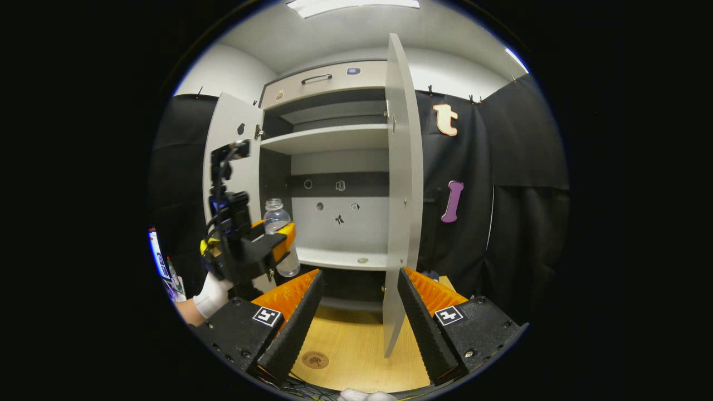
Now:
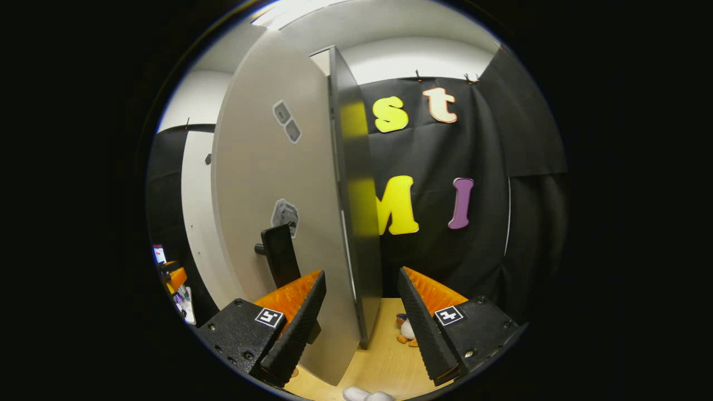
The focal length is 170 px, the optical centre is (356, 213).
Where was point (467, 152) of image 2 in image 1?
[461, 161]
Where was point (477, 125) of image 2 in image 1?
[473, 140]
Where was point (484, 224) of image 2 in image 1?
[469, 221]
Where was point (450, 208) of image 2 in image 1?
[444, 204]
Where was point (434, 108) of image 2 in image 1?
[440, 122]
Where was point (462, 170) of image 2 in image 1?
[456, 175]
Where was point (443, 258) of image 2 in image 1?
[434, 246]
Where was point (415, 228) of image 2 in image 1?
hidden
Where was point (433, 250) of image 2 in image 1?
[427, 240]
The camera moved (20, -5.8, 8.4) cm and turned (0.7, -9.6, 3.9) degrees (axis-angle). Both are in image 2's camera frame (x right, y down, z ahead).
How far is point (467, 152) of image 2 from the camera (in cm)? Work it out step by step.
In image 1: (461, 161)
Lens distortion: too large to triangulate
Depth ≈ 63.1 cm
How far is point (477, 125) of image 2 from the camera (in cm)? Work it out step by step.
In image 1: (473, 140)
Lens distortion: too large to triangulate
Depth ≈ 56.5 cm
